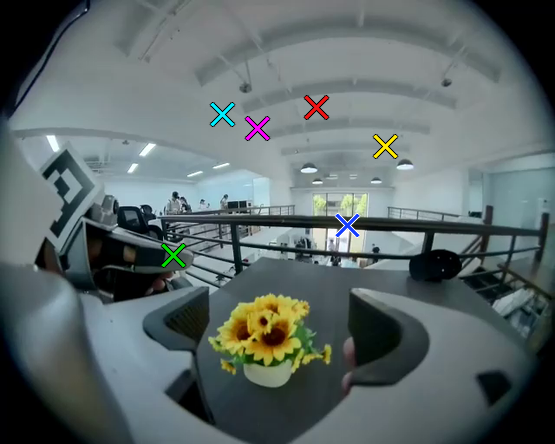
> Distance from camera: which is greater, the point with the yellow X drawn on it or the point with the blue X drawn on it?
the point with the yellow X drawn on it
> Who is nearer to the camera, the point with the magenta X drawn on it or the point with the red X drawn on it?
The point with the red X drawn on it is the nearer one.
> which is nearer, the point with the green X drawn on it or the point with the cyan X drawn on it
The point with the green X drawn on it is closest.
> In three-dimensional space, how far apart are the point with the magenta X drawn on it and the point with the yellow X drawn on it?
Looks like 16.5 feet.
